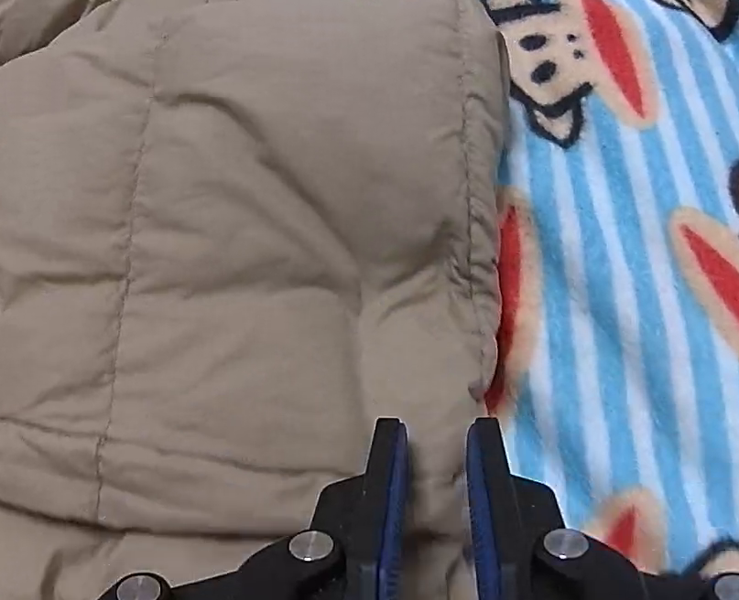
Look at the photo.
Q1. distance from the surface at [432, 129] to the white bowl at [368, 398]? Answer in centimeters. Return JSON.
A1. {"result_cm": null}

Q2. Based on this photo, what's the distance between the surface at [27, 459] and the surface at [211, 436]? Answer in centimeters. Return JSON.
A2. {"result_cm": 5.0}

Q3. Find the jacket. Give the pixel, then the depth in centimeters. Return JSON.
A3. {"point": [127, 222], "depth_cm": 14.5}

